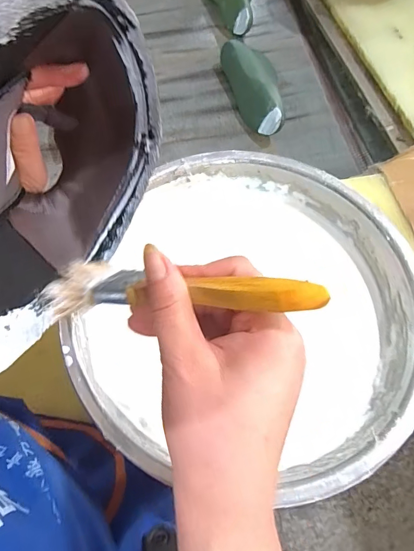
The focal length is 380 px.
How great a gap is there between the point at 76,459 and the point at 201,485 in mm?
245

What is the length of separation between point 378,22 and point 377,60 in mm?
99

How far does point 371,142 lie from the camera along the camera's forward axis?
0.673m

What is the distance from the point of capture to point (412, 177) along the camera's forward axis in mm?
550

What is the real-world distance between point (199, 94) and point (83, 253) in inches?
23.25

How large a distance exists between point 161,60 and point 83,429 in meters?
0.718

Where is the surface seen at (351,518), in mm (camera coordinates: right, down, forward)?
(343, 584, 1082)

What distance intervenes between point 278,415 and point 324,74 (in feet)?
2.557

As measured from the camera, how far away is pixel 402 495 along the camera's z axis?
1098 millimetres

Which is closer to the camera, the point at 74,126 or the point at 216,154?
the point at 74,126

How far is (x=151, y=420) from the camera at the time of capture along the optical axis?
36.9 centimetres

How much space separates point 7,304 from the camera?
0.622 feet

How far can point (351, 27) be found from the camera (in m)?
0.708

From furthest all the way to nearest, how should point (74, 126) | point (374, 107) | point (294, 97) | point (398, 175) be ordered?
point (294, 97) > point (374, 107) > point (398, 175) > point (74, 126)

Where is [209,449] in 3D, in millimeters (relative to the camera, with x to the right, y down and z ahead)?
(-1, 71, 173)

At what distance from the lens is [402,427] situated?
0.331 m

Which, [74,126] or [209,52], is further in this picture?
[209,52]

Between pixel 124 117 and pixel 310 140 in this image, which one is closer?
pixel 124 117

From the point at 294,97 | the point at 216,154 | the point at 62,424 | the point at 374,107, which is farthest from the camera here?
the point at 294,97

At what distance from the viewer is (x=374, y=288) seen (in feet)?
1.417

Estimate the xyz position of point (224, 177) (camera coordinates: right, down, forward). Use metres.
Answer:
(0.019, -0.124, 0.464)

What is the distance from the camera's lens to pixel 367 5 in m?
0.731

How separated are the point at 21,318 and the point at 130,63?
0.535 feet
